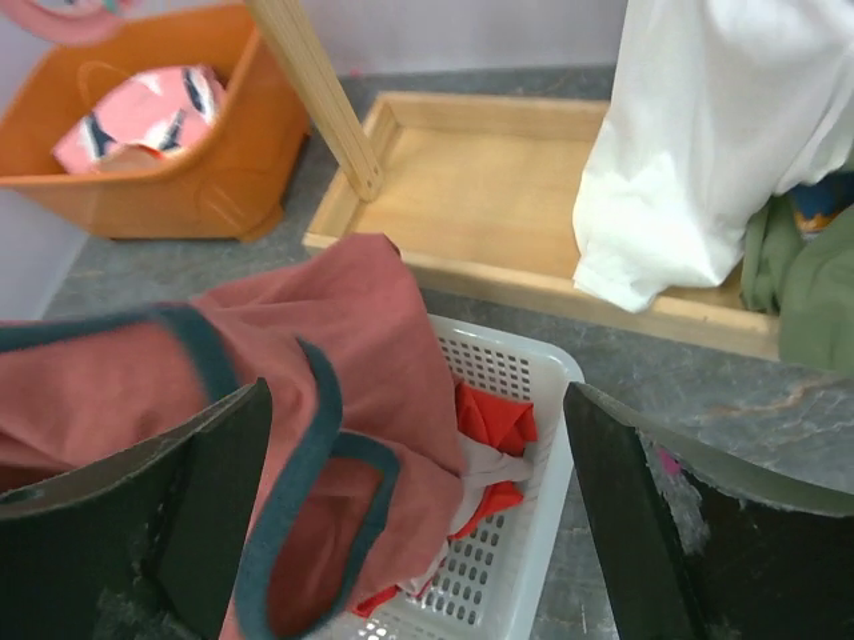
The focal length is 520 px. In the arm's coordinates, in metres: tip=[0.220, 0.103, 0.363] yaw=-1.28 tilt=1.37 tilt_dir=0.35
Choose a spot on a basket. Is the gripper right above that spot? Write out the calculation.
Basket: at (527, 562)
Where the gripper would land: (527, 516)
Error right in the picture ~ -0.001 m
Error up in the picture ~ -0.031 m
Picture right, in the arm's axes = (cos(yaw), sin(yaw)) = (cos(-1.28), sin(-1.28)) = (0.287, -0.958)
Picture up, in the arm's axes = (-sin(yaw), cos(yaw)) = (0.958, 0.287)
Move = error right * picture right + error up * picture up = -0.001 * (0.287, -0.958) + (-0.031) * (0.958, 0.287) = (-0.030, -0.008) m
New position = tip + move = (0.220, 0.103) + (-0.030, -0.008) = (0.190, 0.095) m
Distance to move = sqrt((-0.030)**2 + (-0.008)**2) = 0.031 m
Lined up (within 0.02 m)? 0.031 >= 0.02, so no
